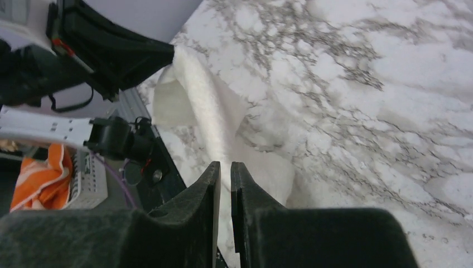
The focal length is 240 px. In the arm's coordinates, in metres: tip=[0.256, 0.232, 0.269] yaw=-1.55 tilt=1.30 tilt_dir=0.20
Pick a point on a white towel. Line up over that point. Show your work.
White towel: pixel (196, 100)
Spot straight below the gripper: (329, 201)
Error right in the image ~ -0.089 m
Error up in the image ~ 0.102 m
Image right, in the arm's axes = (cos(yaw), sin(yaw)) = (cos(-1.55), sin(-1.55)) = (0.021, -1.000)
Image up, in the arm's axes = (-sin(yaw), cos(yaw)) = (1.000, 0.021)
Move = error right * image right + error up * image up = -0.089 * (0.021, -1.000) + 0.102 * (1.000, 0.021) = (0.100, 0.091) m
Goal = tip + move = (0.256, 0.232) + (0.100, 0.091) = (0.356, 0.323) m
Distance to move = sqrt(0.100**2 + 0.091**2) = 0.135 m
Lined up to begin with (within 0.02 m)? 0.135 >= 0.02, so no
